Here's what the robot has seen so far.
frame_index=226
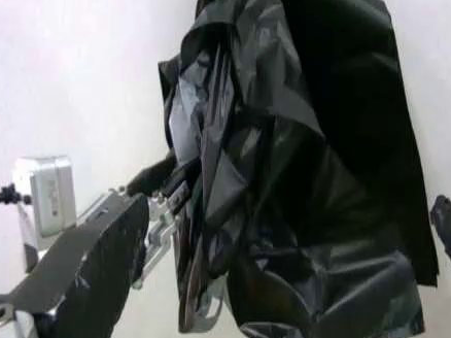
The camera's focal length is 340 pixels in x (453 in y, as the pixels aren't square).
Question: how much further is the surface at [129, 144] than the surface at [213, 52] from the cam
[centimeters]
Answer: 19.0 cm

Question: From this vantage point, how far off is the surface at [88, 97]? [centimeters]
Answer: 51.9 cm

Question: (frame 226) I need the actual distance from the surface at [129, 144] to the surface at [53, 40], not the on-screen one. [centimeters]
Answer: 15.0 cm

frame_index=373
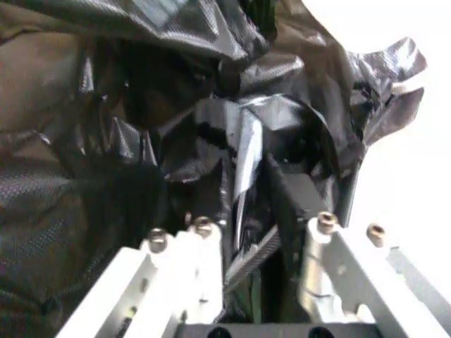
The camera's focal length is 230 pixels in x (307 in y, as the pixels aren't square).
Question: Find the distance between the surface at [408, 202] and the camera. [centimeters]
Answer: 22.9 cm

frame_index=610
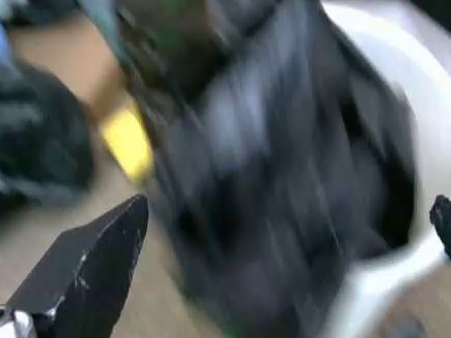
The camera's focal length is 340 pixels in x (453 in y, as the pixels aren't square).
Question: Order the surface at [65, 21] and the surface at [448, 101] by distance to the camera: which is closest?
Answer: the surface at [448, 101]

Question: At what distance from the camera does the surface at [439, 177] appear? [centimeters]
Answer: 28.3 cm

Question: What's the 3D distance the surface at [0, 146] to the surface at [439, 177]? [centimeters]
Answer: 58.1 cm

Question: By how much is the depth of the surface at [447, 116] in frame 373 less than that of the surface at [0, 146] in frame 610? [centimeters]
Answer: 32.2 cm

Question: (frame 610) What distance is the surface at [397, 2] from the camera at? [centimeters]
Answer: 48.0 cm

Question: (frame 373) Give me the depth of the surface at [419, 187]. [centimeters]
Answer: 22.4 cm

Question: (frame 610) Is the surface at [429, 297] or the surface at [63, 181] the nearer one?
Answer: the surface at [429, 297]

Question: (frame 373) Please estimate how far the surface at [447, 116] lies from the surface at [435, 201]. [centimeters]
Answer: 6.3 cm

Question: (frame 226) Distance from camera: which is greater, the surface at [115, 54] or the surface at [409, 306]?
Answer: the surface at [115, 54]

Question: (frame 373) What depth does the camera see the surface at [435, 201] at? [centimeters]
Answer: 22.4 cm

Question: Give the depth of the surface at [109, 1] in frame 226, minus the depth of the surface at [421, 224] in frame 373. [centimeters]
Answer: 23.9 cm

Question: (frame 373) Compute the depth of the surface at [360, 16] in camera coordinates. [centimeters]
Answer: 20.3 cm

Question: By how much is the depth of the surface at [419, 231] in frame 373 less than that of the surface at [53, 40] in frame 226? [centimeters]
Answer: 27.4 cm

